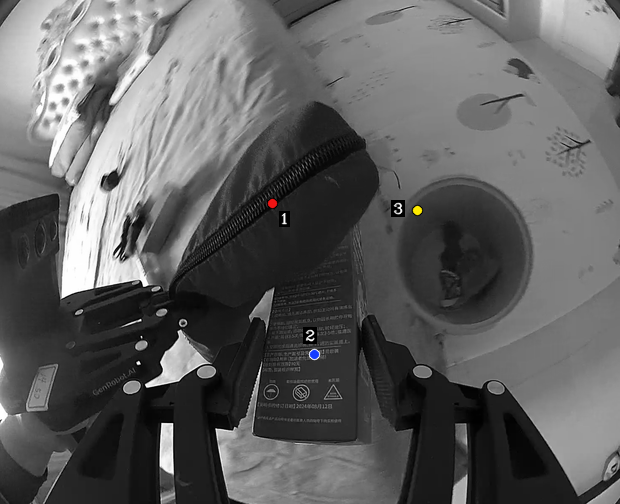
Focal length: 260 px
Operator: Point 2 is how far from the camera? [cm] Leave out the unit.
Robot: 10.8
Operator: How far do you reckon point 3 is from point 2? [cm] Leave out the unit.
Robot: 44.7
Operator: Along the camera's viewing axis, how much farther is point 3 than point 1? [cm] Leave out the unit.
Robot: 38.3
